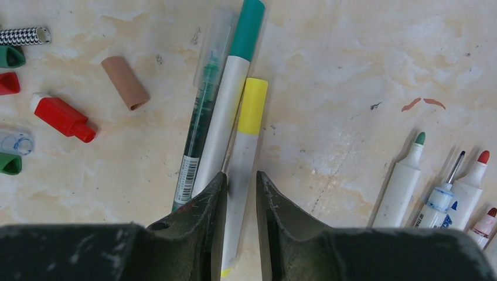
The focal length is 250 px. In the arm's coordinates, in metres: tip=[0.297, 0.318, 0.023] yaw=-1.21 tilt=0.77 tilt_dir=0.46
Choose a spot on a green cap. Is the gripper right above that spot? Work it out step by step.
Green cap: pixel (249, 24)
Going straight down, the gripper lands at: (241, 177)
Error right in the picture ≈ 0.005 m
Error up in the picture ≈ 0.084 m
Picture right, in the arm's axes = (cos(yaw), sin(yaw)) = (cos(-1.21), sin(-1.21)) = (0.353, -0.936)
Picture up, in the arm's axes = (-sin(yaw), cos(yaw)) = (0.936, 0.353)
Move = error right × picture right + error up × picture up = 0.005 × (0.353, -0.936) + 0.084 × (0.936, 0.353) = (0.080, 0.025) m
Target = tip + move = (0.297, 0.318) + (0.080, 0.025) = (0.377, 0.343) m
Length of the move = √(0.080² + 0.025²) = 0.084 m
Lined up (within 0.02 m)? 0.084 ≥ 0.02, so no
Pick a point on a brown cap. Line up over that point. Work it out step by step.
Brown cap: pixel (128, 86)
Going straight down, the gripper lands at: (241, 177)
Error right in the picture ≈ -0.064 m
Error up in the picture ≈ 0.053 m
Picture right, in the arm's axes = (cos(yaw), sin(yaw)) = (cos(-1.21), sin(-1.21)) = (0.353, -0.936)
Picture up, in the arm's axes = (-sin(yaw), cos(yaw)) = (0.936, 0.353)
Move = error right × picture right + error up × picture up = -0.064 × (0.353, -0.936) + 0.053 × (0.936, 0.353) = (0.027, 0.079) m
Target = tip + move = (0.297, 0.318) + (0.027, 0.079) = (0.324, 0.397) m
Length of the move = √(0.027² + 0.079²) = 0.083 m
Lined up before moving (within 0.02 m)? 0.083 ≥ 0.02, so no
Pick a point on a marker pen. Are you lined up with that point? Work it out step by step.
Marker pen: pixel (401, 187)
Going straight down, the gripper lands at: (241, 177)
Error right in the picture ≈ 0.092 m
Error up in the picture ≈ -0.004 m
Picture right, in the arm's axes = (cos(yaw), sin(yaw)) = (cos(-1.21), sin(-1.21)) = (0.353, -0.936)
Picture up, in the arm's axes = (-sin(yaw), cos(yaw)) = (0.936, 0.353)
Move = error right × picture right + error up × picture up = 0.092 × (0.353, -0.936) + (-0.004) × (0.936, 0.353) = (0.029, -0.088) m
Target = tip + move = (0.297, 0.318) + (0.029, -0.088) = (0.326, 0.230) m
Length of the move = √(0.029² + (-0.088)²) = 0.093 m
Lined up (within 0.02 m)? 0.093 ≥ 0.02, so no
